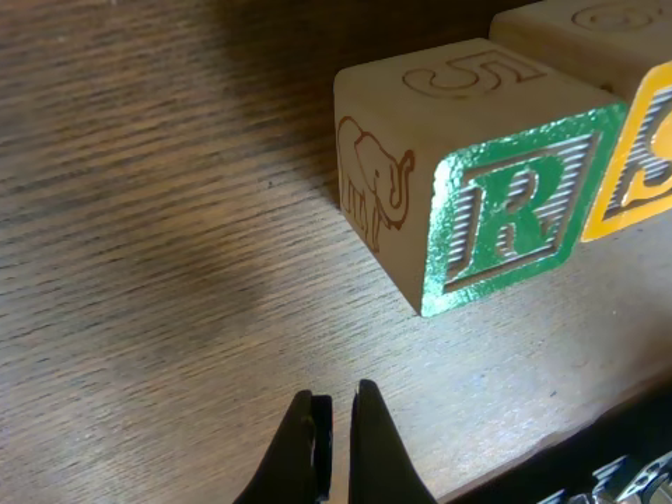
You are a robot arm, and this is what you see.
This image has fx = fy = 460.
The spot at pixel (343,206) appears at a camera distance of 8.7 centimetres.
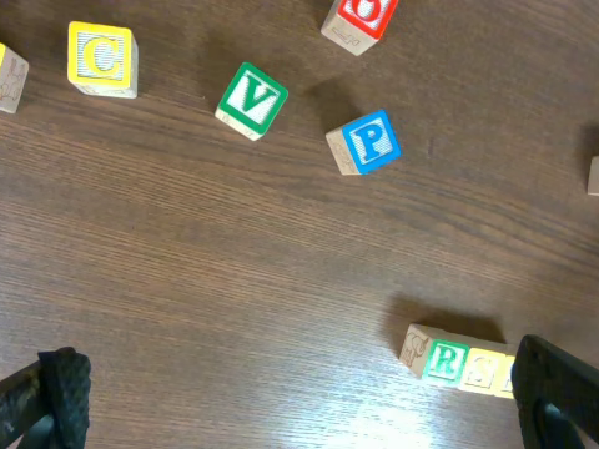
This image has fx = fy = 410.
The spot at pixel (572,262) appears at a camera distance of 33.1 centimetres.
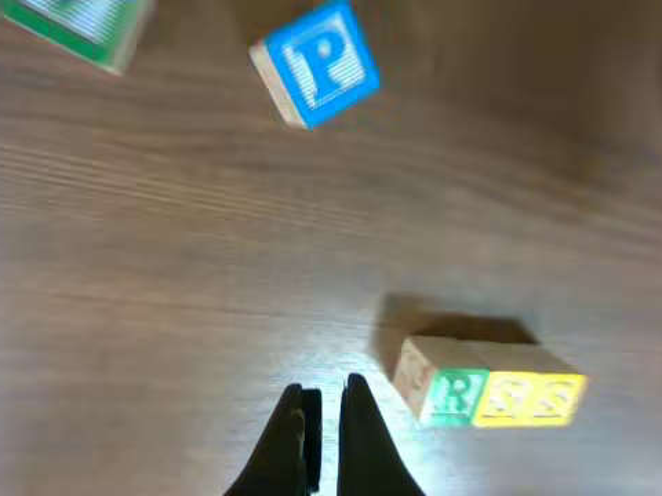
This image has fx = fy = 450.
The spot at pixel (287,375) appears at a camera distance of 21.0 centimetres.
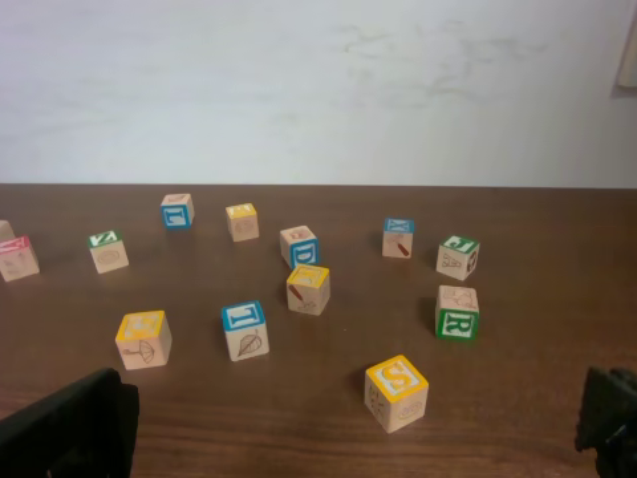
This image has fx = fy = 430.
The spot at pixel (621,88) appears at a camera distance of 52.1 centimetres.
